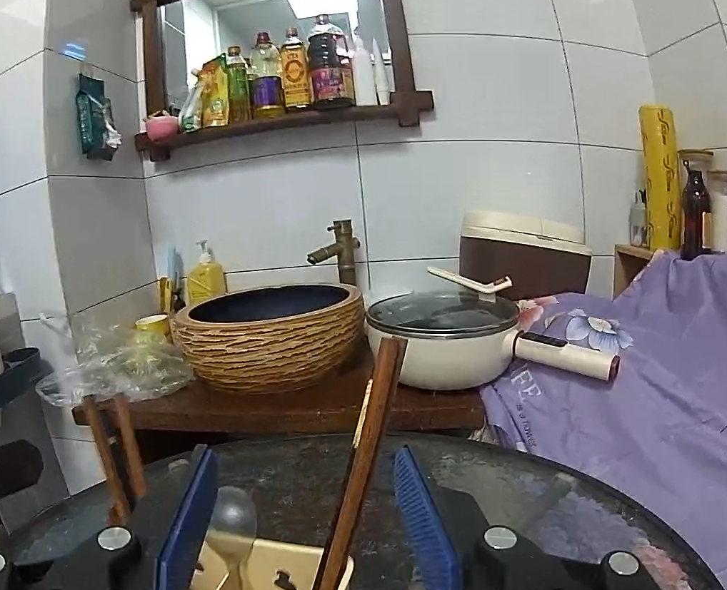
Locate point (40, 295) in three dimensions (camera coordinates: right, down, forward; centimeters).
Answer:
(-67.7, -1.5, 74.7)

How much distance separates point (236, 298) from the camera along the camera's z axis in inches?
39.92

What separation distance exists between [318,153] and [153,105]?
48.3 cm

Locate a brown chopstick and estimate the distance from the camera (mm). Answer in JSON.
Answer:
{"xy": [359, 471], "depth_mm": 183}

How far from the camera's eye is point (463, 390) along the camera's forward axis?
0.739 m

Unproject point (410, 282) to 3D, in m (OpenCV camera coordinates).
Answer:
(0.122, -0.034, 1.123)

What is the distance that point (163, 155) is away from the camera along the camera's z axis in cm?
106.0

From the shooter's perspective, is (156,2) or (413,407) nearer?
(413,407)

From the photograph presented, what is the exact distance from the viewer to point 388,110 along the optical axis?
0.972 meters

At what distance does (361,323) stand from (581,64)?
3.082ft

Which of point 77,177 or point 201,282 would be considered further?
point 201,282

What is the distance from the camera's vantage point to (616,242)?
3.524ft

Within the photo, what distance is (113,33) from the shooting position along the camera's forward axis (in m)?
0.891

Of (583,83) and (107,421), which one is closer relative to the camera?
(107,421)

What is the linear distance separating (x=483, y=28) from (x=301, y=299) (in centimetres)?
86.3

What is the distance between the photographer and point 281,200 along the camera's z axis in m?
1.097

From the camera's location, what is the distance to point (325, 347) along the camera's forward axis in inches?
30.32

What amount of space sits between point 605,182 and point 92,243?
4.268 feet
